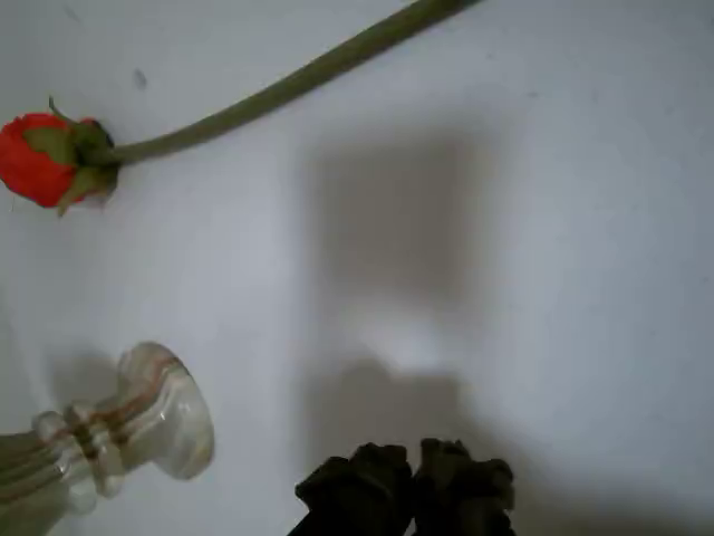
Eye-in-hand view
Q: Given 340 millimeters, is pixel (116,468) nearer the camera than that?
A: yes
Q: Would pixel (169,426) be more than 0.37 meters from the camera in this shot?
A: no
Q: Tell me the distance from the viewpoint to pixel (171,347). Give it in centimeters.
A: Close to 16.8 centimeters.
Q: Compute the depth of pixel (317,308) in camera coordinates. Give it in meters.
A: Pixel (317,308) sits about 0.130 meters away.
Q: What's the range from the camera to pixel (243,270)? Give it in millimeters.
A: Estimated at 140 millimeters.
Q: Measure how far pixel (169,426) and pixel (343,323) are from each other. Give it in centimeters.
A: Just about 8.7 centimeters.
